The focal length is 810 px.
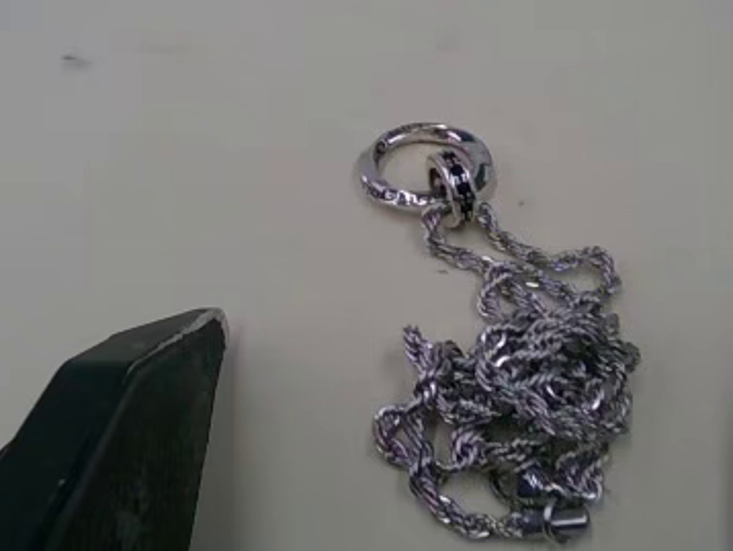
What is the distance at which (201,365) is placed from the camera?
99 millimetres

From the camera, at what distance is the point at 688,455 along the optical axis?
0.095 metres

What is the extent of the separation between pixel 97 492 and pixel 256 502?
0.033 m

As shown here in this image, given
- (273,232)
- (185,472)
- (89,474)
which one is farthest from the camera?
(273,232)

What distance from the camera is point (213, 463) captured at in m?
0.100

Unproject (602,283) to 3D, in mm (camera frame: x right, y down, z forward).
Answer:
(33, 1, 110)

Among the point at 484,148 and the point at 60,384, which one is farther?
the point at 484,148

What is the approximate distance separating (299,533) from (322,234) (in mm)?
44

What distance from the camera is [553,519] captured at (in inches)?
3.55

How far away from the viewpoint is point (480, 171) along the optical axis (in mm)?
122

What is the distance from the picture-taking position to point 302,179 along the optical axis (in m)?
0.128

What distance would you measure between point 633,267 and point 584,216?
11 millimetres

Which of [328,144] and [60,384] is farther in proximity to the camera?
[328,144]

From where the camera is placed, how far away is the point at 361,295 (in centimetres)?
11.3

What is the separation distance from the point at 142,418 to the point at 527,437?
45 mm

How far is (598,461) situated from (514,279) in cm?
2.8

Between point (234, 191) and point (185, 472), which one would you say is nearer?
point (185, 472)

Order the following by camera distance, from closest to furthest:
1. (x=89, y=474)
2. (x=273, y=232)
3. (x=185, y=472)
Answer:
1. (x=89, y=474)
2. (x=185, y=472)
3. (x=273, y=232)

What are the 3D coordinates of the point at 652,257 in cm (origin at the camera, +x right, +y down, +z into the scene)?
(4.1, -0.3, 11.2)

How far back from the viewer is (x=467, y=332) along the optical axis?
10.8 centimetres

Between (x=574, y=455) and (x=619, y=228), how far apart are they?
0.039m

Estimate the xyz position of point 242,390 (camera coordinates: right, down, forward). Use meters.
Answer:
(-0.016, 0.015, 0.105)

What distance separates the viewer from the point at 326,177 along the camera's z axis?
128 millimetres
